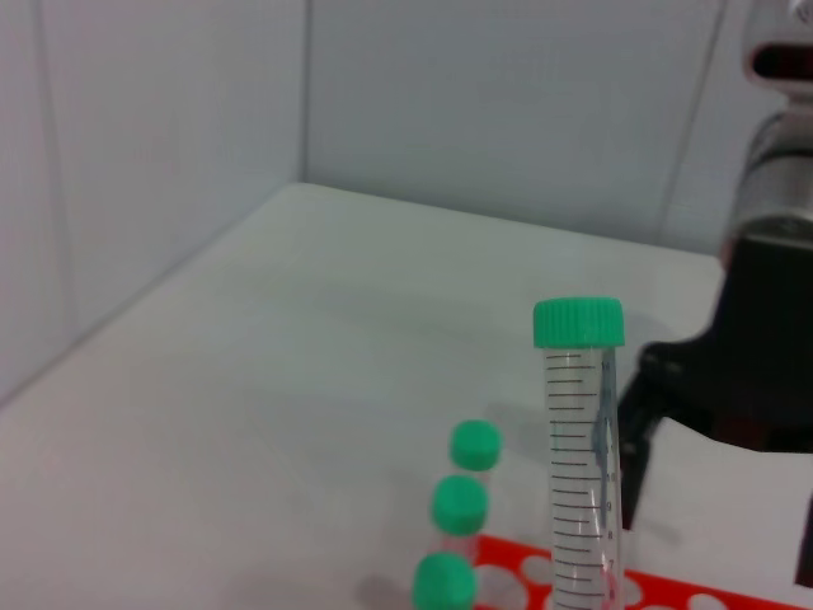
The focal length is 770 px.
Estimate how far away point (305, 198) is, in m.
0.806
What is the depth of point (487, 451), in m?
0.308
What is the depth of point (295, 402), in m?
0.513
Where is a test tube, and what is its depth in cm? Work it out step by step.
Position in the image: (459, 511)
Edge pixels: (431, 511), (484, 523)
Apparent size = √((484 - 431)² + (523 - 511)²) = 54 px
True size ≈ 2.0 cm
Distance from the camera = focal length × true size / apparent size = 770 × 2.0 / 54 = 28.5 cm
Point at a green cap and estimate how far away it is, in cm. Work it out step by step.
Position in the image: (445, 585)
Edge pixels: (414, 581), (475, 581)
Apparent size = 475 - 414 = 61 px
True size ≈ 2.0 cm
Distance from the camera = focal length × true size / apparent size = 770 × 2.0 / 61 = 25.2 cm
